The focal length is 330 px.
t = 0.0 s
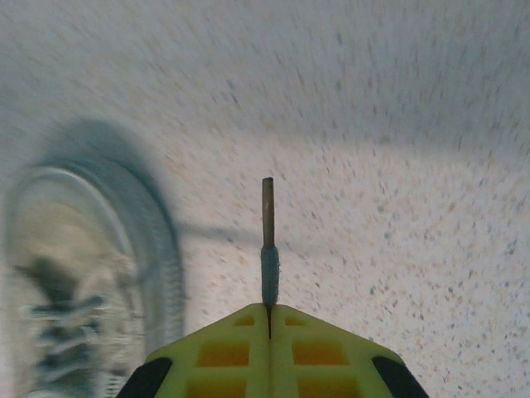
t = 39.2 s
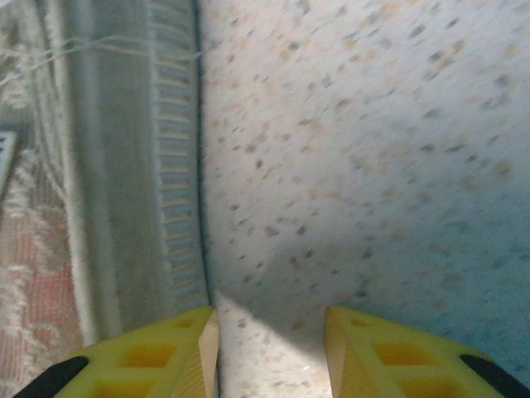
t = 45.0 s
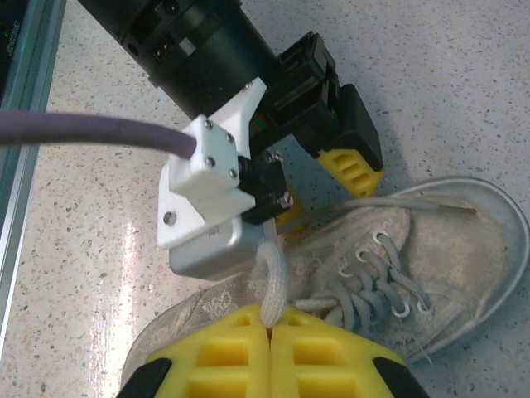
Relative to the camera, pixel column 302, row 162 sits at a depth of 10.2 in.
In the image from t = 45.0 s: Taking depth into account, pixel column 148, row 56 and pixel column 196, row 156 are 3.1 in apart.
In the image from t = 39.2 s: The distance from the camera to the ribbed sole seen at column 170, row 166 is 4.0 in.
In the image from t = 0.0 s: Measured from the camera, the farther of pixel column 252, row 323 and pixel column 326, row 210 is pixel column 326, row 210.
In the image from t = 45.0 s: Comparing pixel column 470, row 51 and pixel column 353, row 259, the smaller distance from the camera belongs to pixel column 353, row 259.
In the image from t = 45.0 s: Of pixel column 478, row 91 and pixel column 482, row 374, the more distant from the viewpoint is pixel column 478, row 91.
